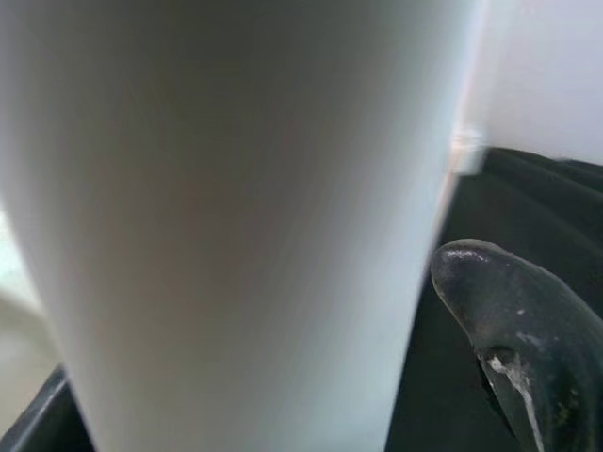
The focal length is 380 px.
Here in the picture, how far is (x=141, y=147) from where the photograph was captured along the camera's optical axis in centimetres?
7.9

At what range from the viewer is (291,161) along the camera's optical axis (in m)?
0.078

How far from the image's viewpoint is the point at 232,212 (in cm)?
7.6

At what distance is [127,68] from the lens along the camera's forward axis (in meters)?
0.073

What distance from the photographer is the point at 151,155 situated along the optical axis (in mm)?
78

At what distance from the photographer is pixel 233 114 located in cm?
7.2

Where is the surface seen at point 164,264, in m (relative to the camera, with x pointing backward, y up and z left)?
(-0.081, -0.009, 0.029)

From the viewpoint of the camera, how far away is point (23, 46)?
10.0 cm

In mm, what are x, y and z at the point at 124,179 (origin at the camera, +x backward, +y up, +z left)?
(-85, 9, 40)

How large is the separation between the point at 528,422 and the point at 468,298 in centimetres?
2.3

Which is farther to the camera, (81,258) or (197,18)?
(81,258)

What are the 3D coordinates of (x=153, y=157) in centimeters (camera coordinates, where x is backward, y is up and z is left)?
(-7.8, 1.3, 3.1)

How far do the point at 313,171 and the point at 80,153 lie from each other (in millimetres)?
63

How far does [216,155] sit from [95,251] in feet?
0.163

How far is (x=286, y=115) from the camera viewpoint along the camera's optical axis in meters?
0.074

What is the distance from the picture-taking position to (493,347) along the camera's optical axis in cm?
6.9

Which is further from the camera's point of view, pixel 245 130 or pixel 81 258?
pixel 81 258

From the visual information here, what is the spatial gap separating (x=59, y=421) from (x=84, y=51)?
0.071 metres

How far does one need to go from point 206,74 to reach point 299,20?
0.063ft

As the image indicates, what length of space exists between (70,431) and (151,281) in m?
0.030
